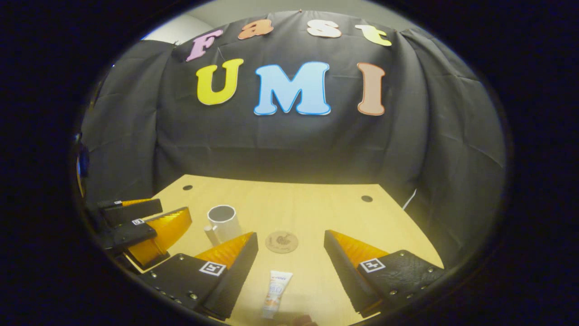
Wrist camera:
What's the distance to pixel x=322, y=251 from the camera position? I'd estimate 26.8 cm.
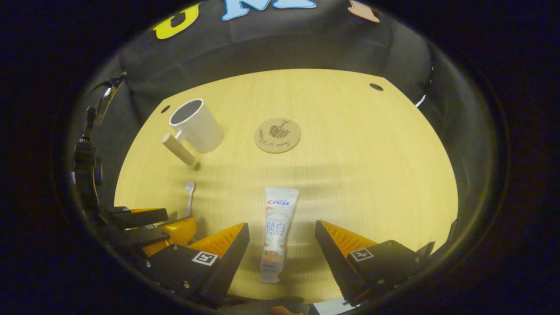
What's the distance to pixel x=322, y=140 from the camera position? I'd estimate 21.2 cm.
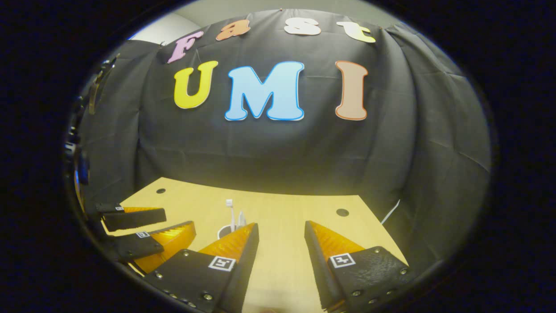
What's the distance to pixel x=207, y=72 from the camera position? I'd estimate 52.3 cm.
